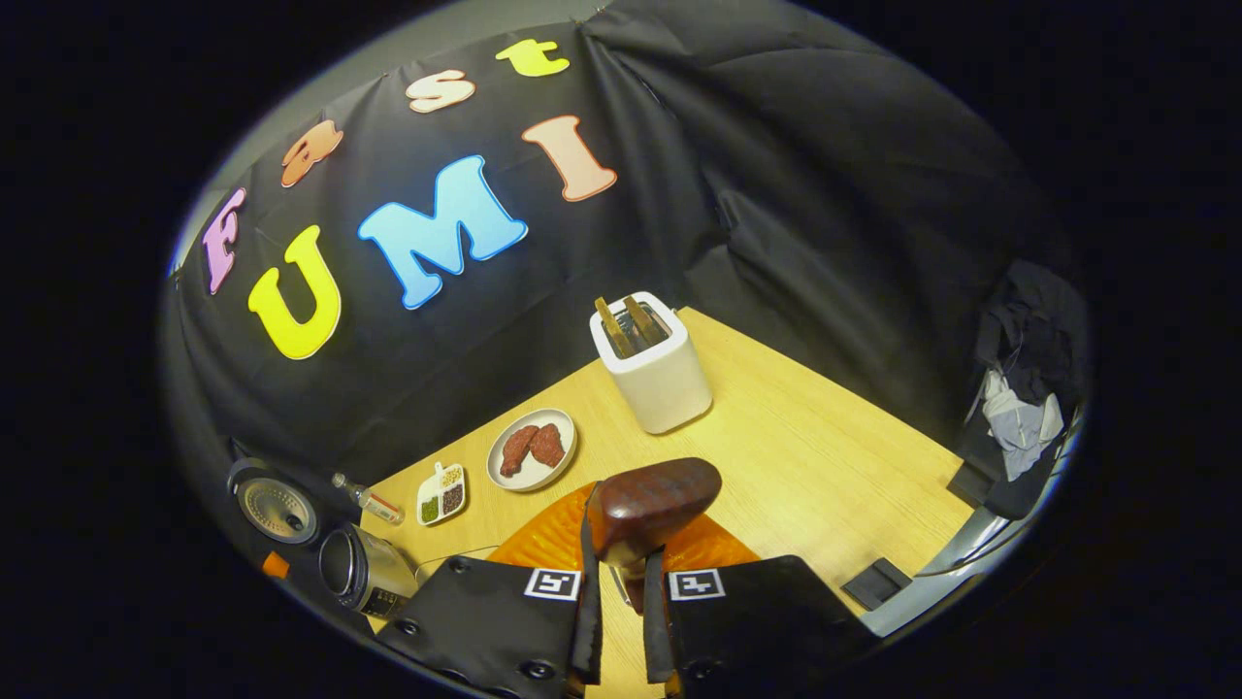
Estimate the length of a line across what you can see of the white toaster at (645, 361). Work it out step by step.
Physical size ≈ 11.1 cm
Opposite edges: (611, 376), (692, 341)
Size in the image = √((692 − 611)² + (376 − 341)²) = 88 px
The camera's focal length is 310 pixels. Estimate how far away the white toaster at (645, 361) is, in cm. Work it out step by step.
Depth = focal length × physical size / size in the image = 310 × 11.1 / 88 = 39.1 cm
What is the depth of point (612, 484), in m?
0.074
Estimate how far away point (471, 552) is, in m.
0.384
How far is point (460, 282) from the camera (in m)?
0.652
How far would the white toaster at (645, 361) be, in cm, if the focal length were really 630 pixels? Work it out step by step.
Depth = focal length × physical size / size in the image = 630 × 11.1 / 88 = 79.5 cm
